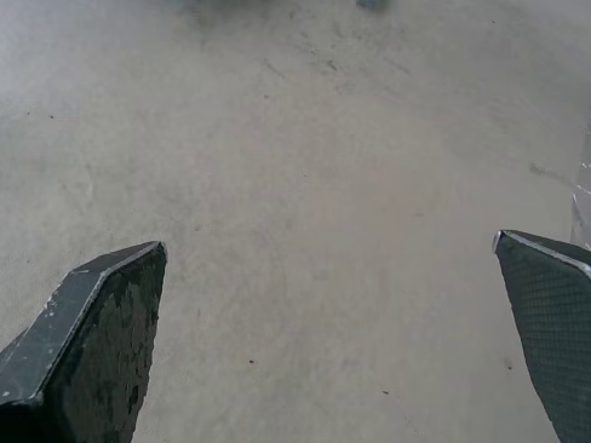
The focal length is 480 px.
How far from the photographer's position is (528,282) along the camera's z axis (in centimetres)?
9.0

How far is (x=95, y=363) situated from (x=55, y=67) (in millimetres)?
192

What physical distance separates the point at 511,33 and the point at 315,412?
319 millimetres

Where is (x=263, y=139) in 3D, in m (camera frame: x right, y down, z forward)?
(-0.015, -0.039, 0.231)

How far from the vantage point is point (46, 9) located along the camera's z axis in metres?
0.232

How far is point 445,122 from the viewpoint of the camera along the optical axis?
281mm

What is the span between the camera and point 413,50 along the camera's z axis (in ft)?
1.016

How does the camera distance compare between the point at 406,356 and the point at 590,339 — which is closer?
the point at 590,339

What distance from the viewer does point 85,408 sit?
0.063 meters

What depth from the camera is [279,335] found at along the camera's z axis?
183 millimetres

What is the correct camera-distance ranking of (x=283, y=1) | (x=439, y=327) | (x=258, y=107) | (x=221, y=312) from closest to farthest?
(x=221, y=312) → (x=439, y=327) → (x=258, y=107) → (x=283, y=1)

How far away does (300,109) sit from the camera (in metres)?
0.249

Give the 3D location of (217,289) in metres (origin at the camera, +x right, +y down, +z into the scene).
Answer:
(-0.030, 0.027, 0.185)

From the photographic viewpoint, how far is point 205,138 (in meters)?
0.220

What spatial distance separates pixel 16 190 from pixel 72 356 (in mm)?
143

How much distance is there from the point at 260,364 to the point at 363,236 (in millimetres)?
78

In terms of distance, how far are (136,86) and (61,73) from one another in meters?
0.033

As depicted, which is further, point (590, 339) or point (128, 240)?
point (128, 240)

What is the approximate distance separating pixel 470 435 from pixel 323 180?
125 mm

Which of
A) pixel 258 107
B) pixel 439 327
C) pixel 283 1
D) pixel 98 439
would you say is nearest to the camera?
pixel 98 439

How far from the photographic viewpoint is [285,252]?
0.665 feet

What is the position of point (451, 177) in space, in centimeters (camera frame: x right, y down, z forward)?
(8.3, -2.4, 25.8)

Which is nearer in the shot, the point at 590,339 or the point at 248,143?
the point at 590,339
